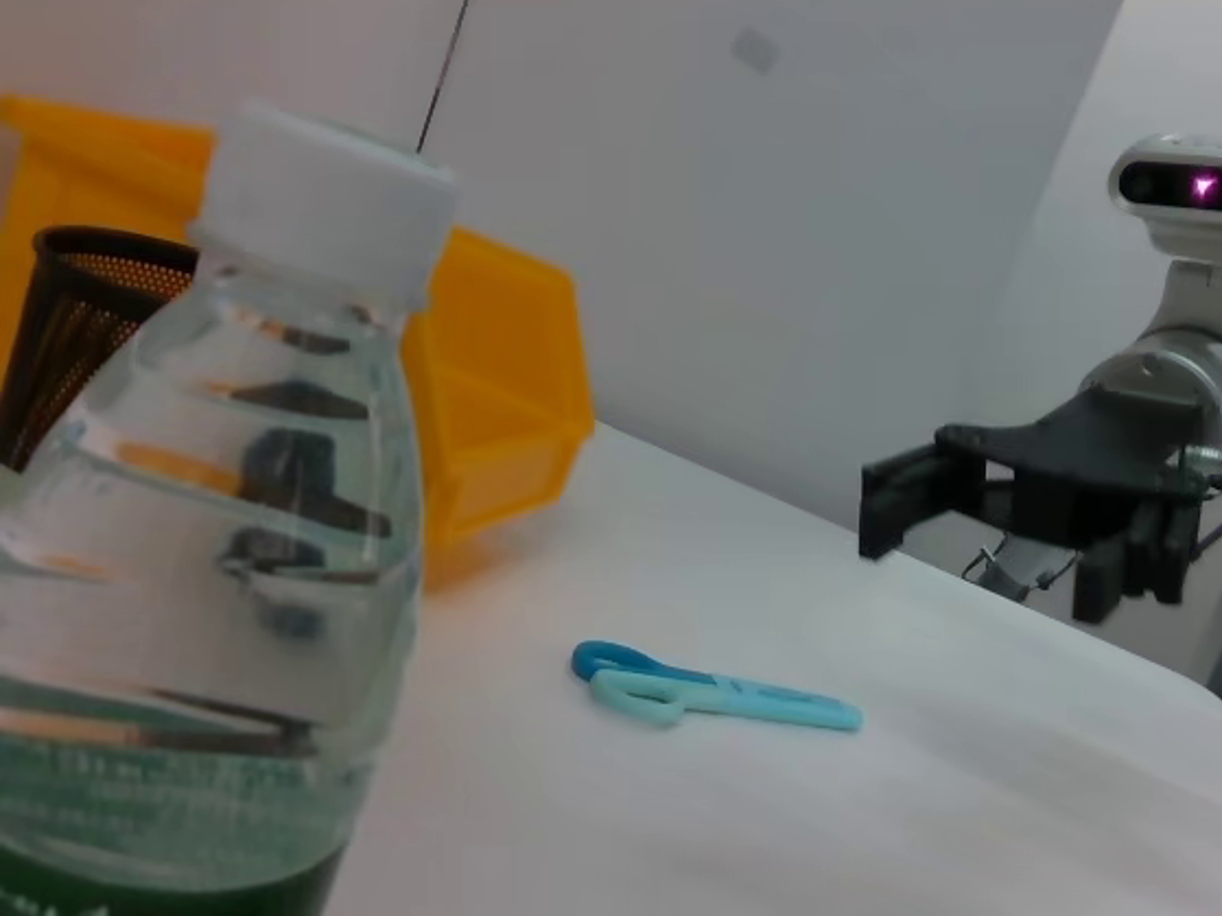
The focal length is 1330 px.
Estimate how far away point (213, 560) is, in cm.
16.4
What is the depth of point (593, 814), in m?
0.39
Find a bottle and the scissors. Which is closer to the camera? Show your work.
Bottle: at (221, 591), depth ≈ 16.5 cm
Scissors: at (711, 687), depth ≈ 49.2 cm
Comparison: 16.5 < 49.2
Answer: bottle
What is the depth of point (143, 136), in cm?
55.7
